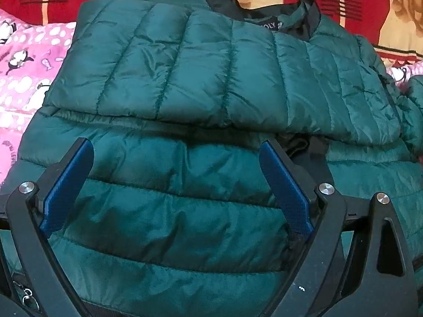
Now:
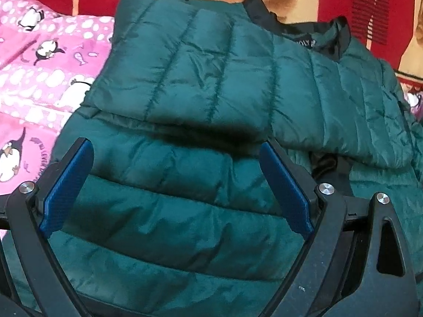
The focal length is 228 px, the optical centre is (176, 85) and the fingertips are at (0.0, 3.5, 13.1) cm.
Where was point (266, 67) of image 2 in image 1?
[222, 51]
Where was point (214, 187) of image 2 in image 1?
[167, 175]
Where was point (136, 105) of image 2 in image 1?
[87, 100]
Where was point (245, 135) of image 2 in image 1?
[198, 120]
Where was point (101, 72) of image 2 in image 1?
[58, 73]
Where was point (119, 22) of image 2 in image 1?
[79, 25]
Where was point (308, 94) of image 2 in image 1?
[267, 74]
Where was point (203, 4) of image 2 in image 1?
out of view
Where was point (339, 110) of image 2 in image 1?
[305, 88]
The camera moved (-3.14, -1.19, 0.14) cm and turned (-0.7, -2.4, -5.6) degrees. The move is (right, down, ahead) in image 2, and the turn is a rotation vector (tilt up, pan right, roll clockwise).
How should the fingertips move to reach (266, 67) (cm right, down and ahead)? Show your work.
Same point in image 1: (222, 51)
Lens distortion: too large to triangulate
Depth ≈ 20.2 cm
Right of the camera ≈ 8.5 cm
Down from the camera ≈ -1.7 cm
From the fingertips = (right, down, depth) - fingertips = (8.5, -1.7, 20.2) - (0.0, 3.5, 13.1) = (8.5, -5.2, 7.1) cm
Between the fingers? no
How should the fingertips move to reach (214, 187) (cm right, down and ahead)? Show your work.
Same point in image 1: (167, 175)
Lens distortion: too large to triangulate
Depth ≈ 13.9 cm
Right of the camera ≈ 2.5 cm
Down from the camera ≈ 6.8 cm
From the fingertips = (right, down, depth) - fingertips = (2.5, 6.8, 13.9) - (0.0, 3.5, 13.1) = (2.5, 3.3, 0.8) cm
Between the fingers? no
